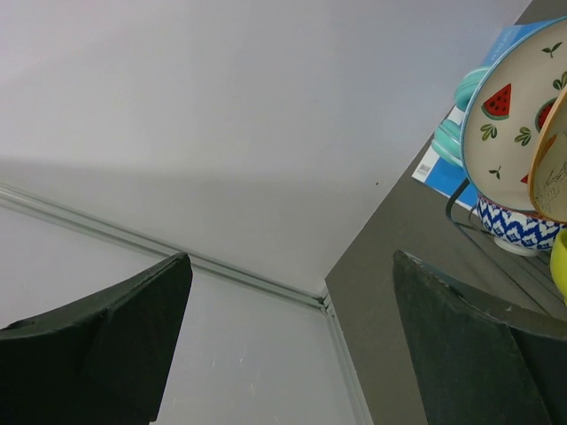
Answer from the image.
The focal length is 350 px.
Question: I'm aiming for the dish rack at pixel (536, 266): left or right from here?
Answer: Right, no doubt.

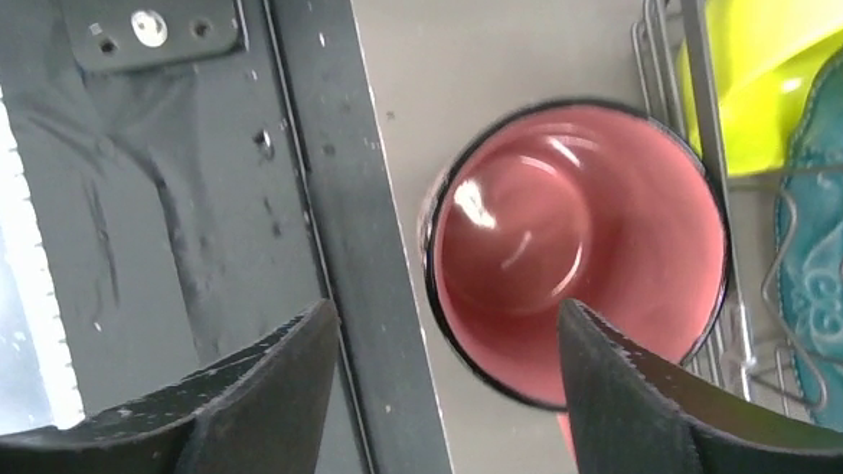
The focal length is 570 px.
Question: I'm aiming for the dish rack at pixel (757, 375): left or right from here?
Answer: Right, no doubt.

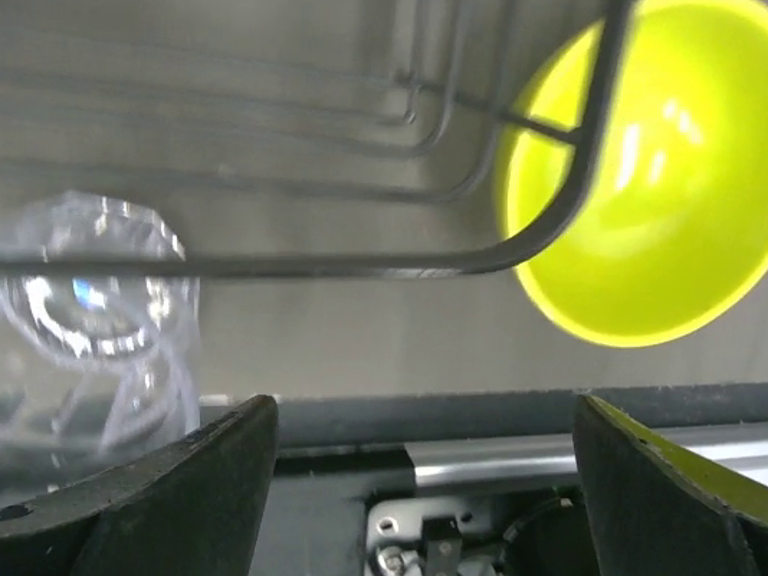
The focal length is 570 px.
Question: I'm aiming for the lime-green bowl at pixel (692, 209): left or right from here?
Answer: Right, no doubt.

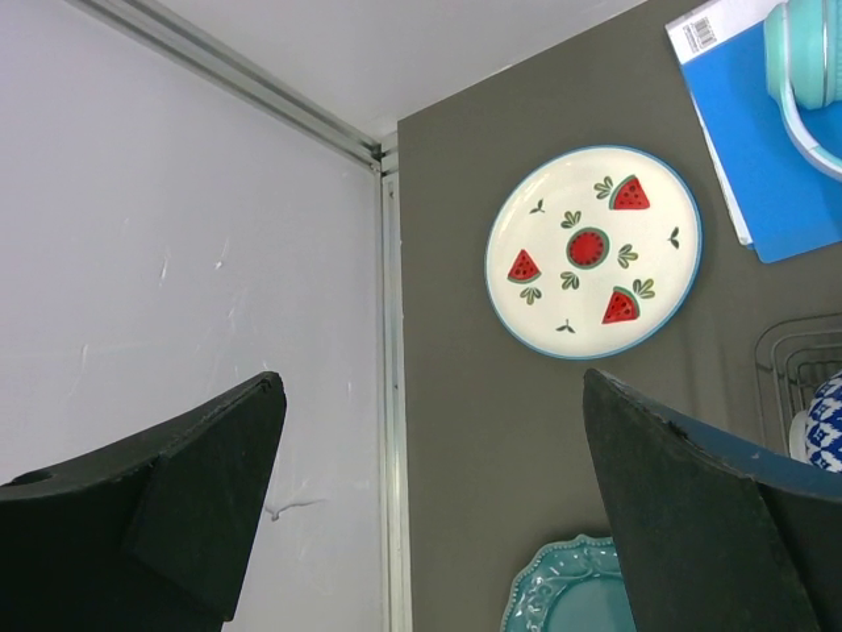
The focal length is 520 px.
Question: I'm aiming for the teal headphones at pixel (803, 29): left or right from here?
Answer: Right, no doubt.

